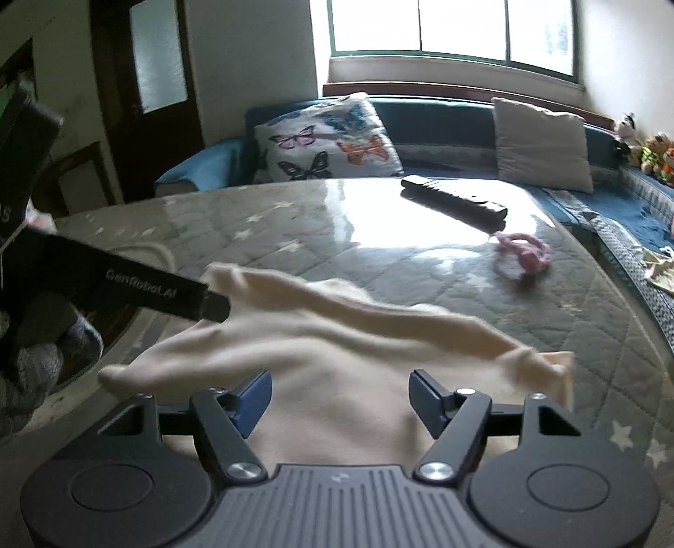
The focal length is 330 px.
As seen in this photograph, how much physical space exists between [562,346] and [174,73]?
274.4 centimetres

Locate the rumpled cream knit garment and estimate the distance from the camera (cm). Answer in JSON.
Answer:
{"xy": [340, 344], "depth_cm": 19.7}

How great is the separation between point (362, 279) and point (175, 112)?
2345 mm

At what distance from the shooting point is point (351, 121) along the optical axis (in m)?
1.456

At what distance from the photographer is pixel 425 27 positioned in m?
1.915

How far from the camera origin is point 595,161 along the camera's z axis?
4.603 feet

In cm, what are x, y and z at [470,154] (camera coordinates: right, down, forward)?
(71.9, -65.9, 159.1)

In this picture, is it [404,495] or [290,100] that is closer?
[404,495]

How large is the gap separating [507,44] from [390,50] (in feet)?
3.134

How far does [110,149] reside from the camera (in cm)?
191.9

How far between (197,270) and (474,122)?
1.704 meters

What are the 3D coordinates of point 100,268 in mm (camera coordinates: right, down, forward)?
(-106, -4, 119)

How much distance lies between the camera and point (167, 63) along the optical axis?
6.172 ft

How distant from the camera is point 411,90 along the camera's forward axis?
1.840m

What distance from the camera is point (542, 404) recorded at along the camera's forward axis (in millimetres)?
73

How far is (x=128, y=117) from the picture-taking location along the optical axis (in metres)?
1.982

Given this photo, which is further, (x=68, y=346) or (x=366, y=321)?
(x=366, y=321)

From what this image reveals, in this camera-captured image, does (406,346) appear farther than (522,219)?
No
